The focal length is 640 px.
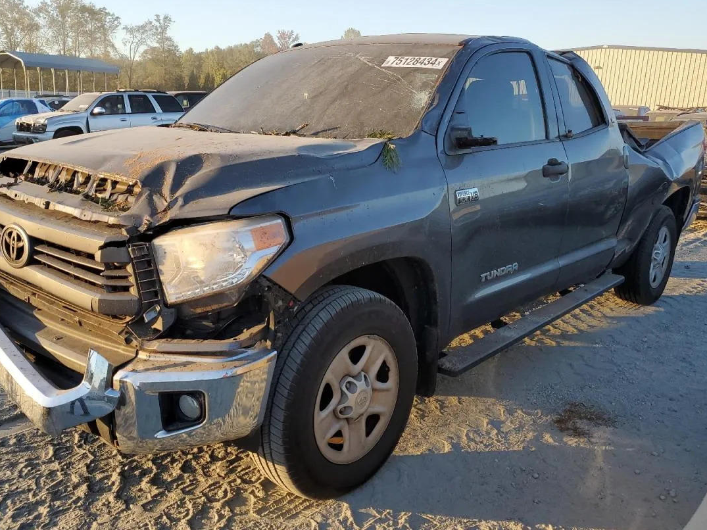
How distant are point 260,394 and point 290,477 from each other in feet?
1.49

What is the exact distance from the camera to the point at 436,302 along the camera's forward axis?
308 cm

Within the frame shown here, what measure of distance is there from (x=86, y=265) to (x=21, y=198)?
2.11ft

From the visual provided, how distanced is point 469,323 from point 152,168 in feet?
6.00

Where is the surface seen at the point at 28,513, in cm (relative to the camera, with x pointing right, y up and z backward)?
(-130, -100, -252)

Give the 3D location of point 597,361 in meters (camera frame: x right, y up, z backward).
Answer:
(1.67, -0.67, -4.43)

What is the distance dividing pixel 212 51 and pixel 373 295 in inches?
2961

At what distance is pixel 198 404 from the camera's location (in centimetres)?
222

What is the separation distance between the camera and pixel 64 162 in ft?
8.62

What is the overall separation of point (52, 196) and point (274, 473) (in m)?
1.42

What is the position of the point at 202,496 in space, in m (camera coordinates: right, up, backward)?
(-0.65, -1.00, -2.72)

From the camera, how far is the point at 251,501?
272 centimetres

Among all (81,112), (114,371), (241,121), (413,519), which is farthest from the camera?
(81,112)

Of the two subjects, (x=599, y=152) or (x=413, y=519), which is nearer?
(x=413, y=519)

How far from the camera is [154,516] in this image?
2.57 meters

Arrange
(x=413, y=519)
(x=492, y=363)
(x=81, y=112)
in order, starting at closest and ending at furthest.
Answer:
(x=413, y=519) → (x=492, y=363) → (x=81, y=112)

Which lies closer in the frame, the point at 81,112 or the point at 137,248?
the point at 137,248

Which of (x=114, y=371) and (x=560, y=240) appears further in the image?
(x=560, y=240)

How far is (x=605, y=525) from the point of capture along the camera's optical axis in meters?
2.71

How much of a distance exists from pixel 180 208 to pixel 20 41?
77.3m

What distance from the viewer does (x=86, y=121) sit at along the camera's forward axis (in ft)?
54.5

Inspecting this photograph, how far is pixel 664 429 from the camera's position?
11.6 feet

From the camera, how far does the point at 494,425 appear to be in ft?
11.4
